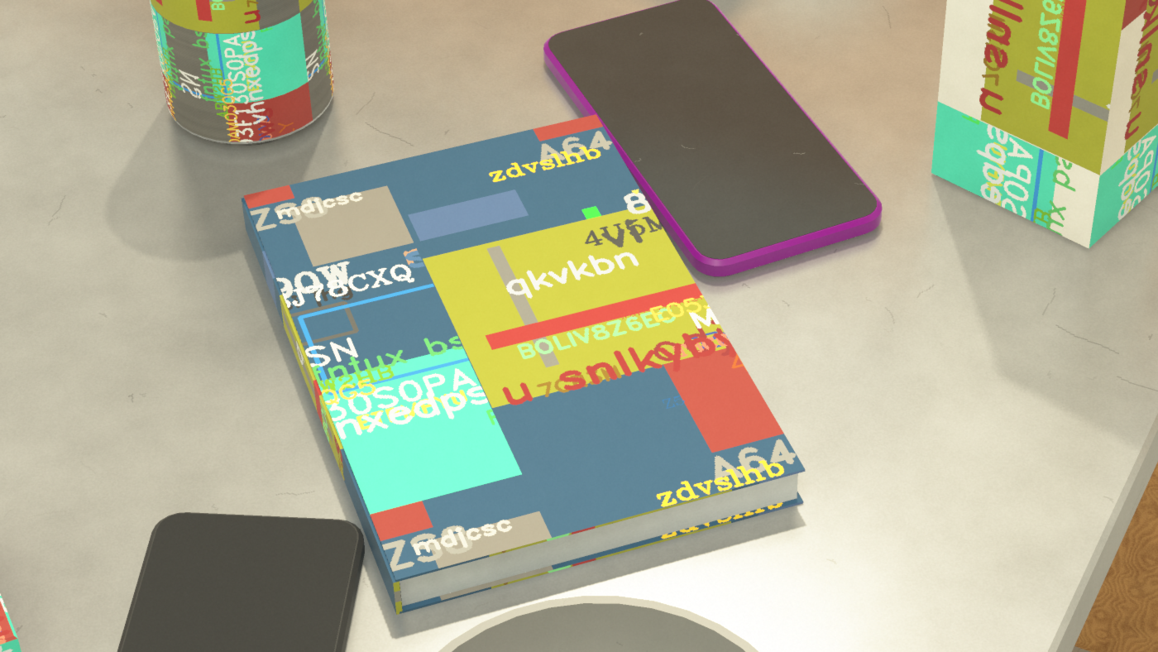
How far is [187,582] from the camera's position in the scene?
2.581 feet

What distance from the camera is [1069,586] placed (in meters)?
0.79

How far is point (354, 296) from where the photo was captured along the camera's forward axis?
0.88 m

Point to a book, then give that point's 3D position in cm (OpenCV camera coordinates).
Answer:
(513,361), at (-2.2, 1.2, 84.8)

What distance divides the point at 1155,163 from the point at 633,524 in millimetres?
262

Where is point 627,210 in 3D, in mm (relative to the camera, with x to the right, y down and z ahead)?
(18, -42, 907)

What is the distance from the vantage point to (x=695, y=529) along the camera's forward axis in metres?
0.81

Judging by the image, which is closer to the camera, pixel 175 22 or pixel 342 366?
pixel 342 366

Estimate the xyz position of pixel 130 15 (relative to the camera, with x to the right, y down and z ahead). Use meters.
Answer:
(-0.186, -0.129, 1.034)

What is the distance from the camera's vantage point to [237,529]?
2.636ft

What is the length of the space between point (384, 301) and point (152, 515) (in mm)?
114

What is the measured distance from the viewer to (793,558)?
80.0 cm

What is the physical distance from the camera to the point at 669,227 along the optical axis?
0.92 meters

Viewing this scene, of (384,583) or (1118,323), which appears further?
(1118,323)

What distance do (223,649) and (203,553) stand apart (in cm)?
4.1

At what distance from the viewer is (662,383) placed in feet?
2.75

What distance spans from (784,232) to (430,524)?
0.19 metres

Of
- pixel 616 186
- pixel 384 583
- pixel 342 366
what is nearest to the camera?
pixel 384 583
